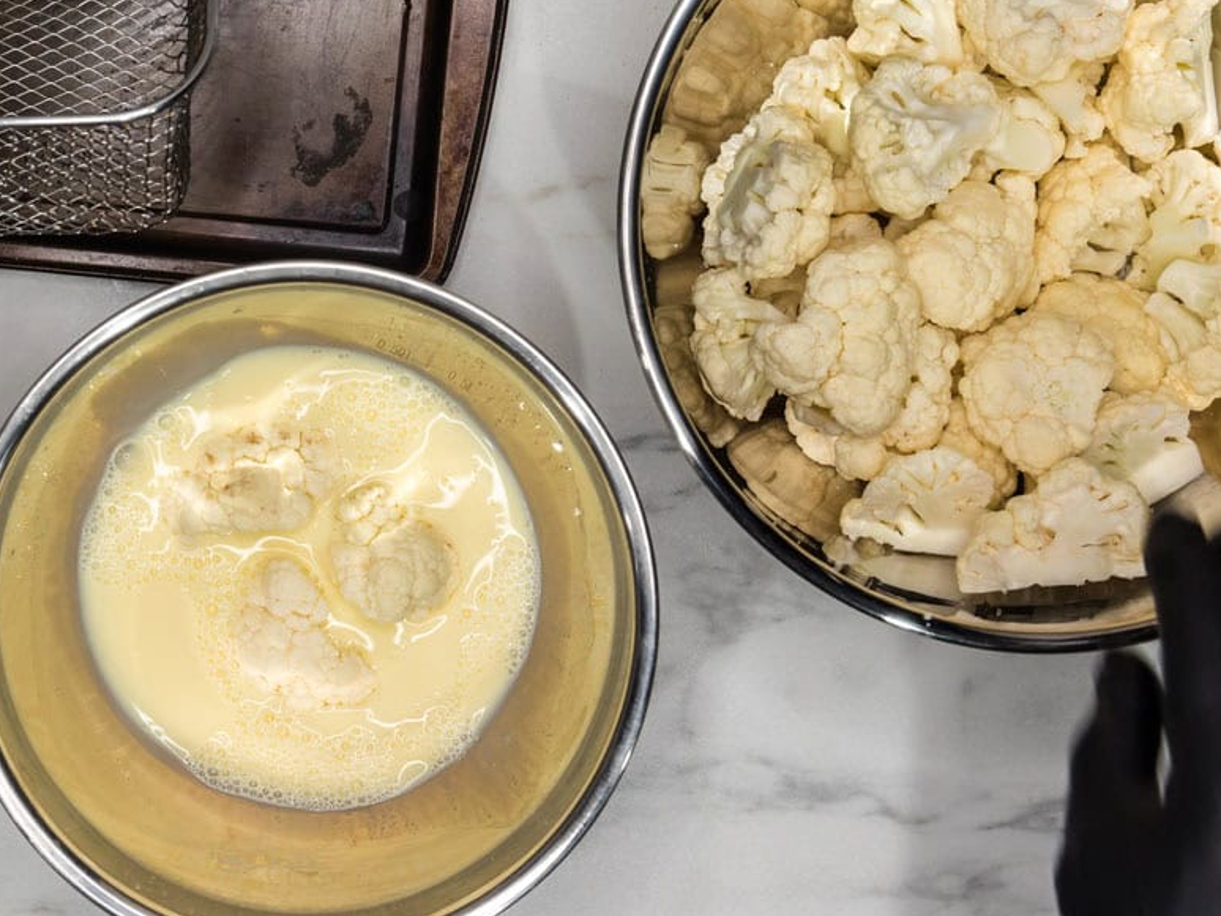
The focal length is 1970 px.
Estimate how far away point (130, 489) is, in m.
0.668
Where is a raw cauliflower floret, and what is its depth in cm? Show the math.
Pixel: (1057, 535)
Opposite edges: (956, 565), (1146, 508)
Size in the image = √((1146 - 956)² + (565 - 508)²) = 198 px
Actual size ≈ 6.2 cm
Distance = focal length × actual size / size in the image = 1970 × 6.2 / 198 = 61.7 cm
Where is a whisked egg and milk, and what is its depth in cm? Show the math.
Pixel: (309, 576)
Opposite edges: (243, 355), (376, 801)
Size in the image = √((376 - 243)² + (801 - 355)²) = 465 px
Actual size ≈ 15.6 cm
Distance = focal length × actual size / size in the image = 1970 × 15.6 / 465 = 66.1 cm
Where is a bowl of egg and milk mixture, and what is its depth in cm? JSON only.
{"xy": [306, 615], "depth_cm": 65.5}
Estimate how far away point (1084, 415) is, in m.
0.618
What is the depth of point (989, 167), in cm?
64.1
